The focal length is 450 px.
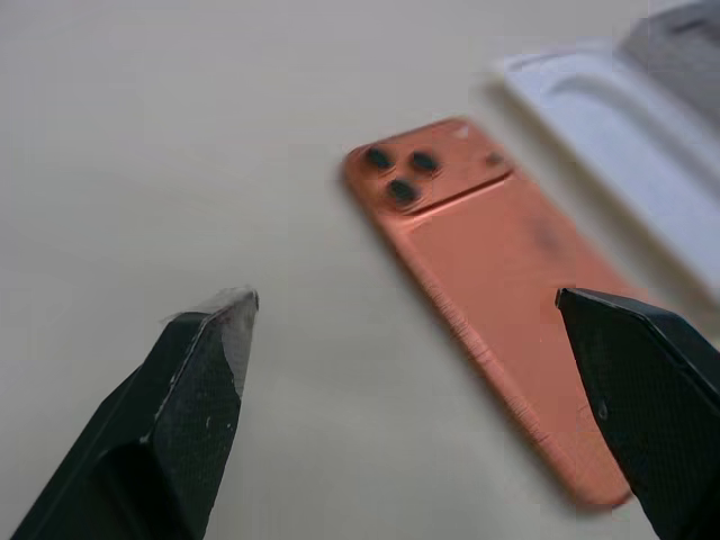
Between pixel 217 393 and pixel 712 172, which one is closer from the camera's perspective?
pixel 217 393

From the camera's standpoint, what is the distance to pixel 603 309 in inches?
3.21

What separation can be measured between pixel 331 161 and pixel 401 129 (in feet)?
0.128

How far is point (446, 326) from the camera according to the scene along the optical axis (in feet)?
0.505

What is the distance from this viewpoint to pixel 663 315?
0.235 feet

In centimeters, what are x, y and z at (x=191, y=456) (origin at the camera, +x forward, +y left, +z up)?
(6.5, 2.5, -2.7)

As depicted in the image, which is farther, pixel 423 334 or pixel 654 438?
pixel 423 334

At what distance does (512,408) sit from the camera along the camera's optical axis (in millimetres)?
136

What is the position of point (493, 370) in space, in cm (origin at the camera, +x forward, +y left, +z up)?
(14.2, -4.3, -3.2)

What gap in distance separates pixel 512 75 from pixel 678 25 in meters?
0.134

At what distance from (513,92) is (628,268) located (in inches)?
4.11

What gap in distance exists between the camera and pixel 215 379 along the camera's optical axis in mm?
75

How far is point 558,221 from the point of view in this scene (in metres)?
0.183

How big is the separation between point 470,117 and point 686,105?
0.130 metres

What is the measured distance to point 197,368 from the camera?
0.223 feet

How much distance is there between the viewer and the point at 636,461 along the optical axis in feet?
0.238

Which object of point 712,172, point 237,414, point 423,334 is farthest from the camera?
point 712,172

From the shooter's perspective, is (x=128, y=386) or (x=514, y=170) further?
(x=514, y=170)

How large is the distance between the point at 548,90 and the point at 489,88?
0.032m

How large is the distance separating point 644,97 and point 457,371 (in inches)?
7.84

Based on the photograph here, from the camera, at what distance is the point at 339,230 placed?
0.557ft

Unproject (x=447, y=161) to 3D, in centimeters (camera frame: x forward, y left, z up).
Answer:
(18.7, -3.7, 4.7)

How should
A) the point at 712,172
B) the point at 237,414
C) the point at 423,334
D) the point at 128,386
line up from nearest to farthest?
the point at 128,386
the point at 237,414
the point at 423,334
the point at 712,172
